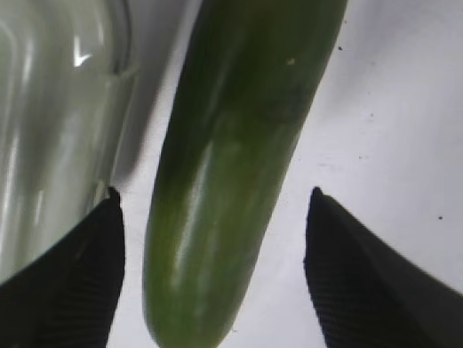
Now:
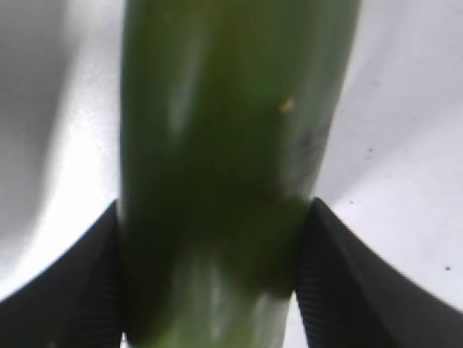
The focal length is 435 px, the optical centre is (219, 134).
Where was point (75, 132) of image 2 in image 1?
[164, 99]
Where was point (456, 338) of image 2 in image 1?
on the gripper
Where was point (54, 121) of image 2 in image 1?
[151, 91]
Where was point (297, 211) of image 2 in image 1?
on the gripper
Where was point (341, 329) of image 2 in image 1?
on the gripper
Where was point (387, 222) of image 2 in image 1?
[393, 175]
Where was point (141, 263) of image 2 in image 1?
moved
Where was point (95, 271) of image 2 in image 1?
on the gripper
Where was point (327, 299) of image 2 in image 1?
on the gripper
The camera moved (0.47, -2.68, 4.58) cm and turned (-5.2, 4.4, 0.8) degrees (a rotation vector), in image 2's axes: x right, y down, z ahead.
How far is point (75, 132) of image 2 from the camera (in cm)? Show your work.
Match in image 1: (164, 99)
Lens distortion: small
With the camera's turn undone = (164, 99) rotated by (5.2, -4.4, -0.8) degrees = (128, 59)
Disparity in y = 59 − 132 = -73 px
Pixels from centre = 59 − 134 = -75 px
Depth = (focal length × move down − pixels from centre × move ahead) / disparity = (435 × (-2.68) − (-75) × 4.58) / (-73) = (-1165.8 − (-343.5)) / (-73) = -822.3 / (-73) = 11.3 cm
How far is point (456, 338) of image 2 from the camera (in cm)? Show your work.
Match in image 1: it moves with the camera, so can't triangulate
Depth ≈ 6.1 cm
